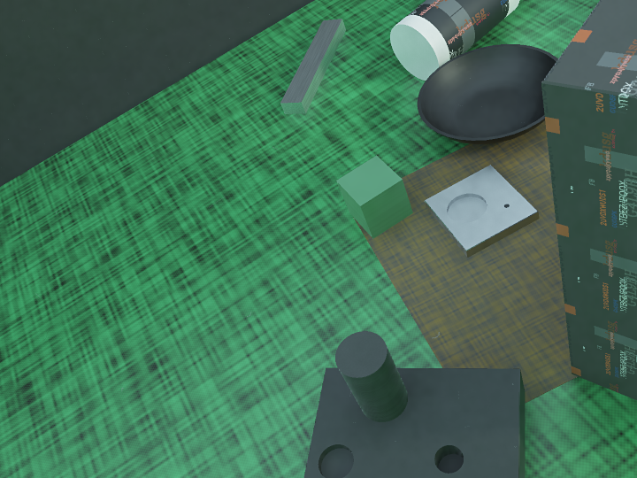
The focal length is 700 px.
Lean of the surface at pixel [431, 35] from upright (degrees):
44°
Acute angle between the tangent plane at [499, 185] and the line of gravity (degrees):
90°
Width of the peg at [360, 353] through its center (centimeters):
3.0cm
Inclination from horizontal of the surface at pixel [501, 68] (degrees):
42°
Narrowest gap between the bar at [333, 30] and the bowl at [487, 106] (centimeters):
12.7cm
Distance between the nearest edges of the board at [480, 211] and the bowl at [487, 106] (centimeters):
1.7cm
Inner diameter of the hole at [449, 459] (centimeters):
1.7cm
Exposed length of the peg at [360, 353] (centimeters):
5.4cm
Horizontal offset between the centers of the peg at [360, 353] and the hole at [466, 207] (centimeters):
17.9cm
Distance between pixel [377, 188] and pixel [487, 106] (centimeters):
14.8cm
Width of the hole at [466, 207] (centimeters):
3.1cm
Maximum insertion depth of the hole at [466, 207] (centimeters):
0.4cm
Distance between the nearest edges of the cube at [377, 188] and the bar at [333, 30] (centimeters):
15.2cm
